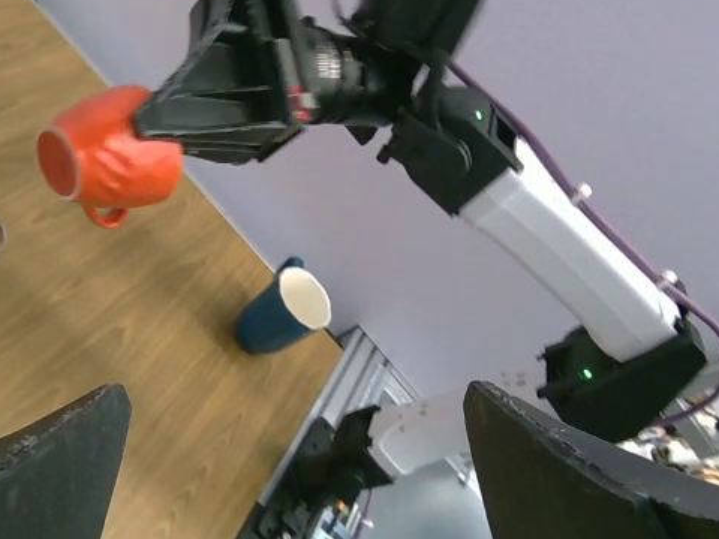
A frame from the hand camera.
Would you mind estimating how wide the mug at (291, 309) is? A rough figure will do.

It's about 8 cm across.

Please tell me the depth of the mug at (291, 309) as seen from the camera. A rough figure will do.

Roughly 69 cm.

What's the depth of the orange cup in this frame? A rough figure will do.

About 29 cm.

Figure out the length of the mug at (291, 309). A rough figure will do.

13 cm.

